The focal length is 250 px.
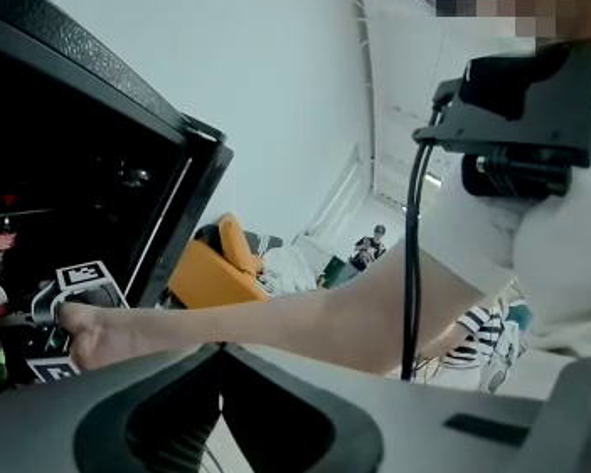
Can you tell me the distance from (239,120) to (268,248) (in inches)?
58.64

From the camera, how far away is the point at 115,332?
202mm

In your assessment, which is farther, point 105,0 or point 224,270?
point 224,270

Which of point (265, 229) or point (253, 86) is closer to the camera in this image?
point (253, 86)

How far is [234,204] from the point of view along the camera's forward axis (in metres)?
1.775

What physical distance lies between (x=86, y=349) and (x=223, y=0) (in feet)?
4.313

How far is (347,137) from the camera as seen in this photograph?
3109 millimetres

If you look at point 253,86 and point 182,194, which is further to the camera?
point 253,86

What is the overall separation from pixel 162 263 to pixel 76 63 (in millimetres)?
350

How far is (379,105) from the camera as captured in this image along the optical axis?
10.750ft

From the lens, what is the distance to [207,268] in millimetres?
1535

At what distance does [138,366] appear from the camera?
7.2 cm

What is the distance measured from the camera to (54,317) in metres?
0.186

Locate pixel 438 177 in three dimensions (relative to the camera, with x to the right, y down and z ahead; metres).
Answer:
(2.506, -0.971, 4.320)

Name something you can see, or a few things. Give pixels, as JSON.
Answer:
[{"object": "fridge", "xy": [46, 111]}]

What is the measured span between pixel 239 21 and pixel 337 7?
3.534 ft

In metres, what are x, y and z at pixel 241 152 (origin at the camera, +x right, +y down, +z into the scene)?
(-0.322, -0.531, 1.519)

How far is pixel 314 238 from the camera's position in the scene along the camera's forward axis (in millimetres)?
3779
